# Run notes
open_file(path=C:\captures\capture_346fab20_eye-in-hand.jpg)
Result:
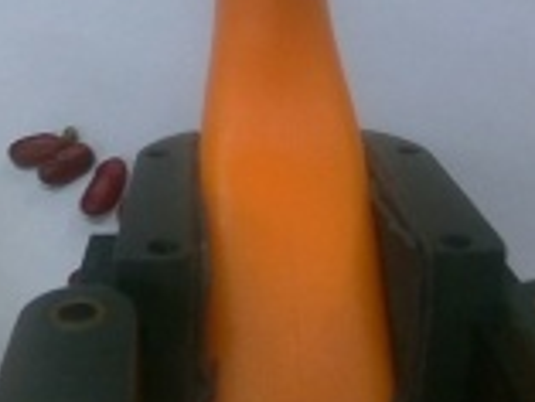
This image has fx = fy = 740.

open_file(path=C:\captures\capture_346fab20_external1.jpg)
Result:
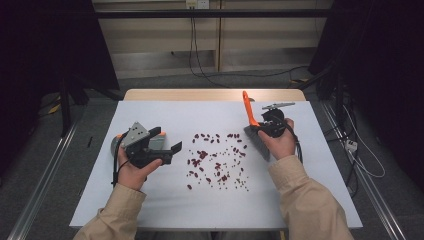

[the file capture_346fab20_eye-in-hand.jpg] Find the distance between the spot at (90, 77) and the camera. Somewhere near 20.1 cm.
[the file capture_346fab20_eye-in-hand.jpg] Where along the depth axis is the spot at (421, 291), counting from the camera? It's about 7.7 cm away.
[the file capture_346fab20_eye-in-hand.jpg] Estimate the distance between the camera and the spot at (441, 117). Approximately 18.9 cm.
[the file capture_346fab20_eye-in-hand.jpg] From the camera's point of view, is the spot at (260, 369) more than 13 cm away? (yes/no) no
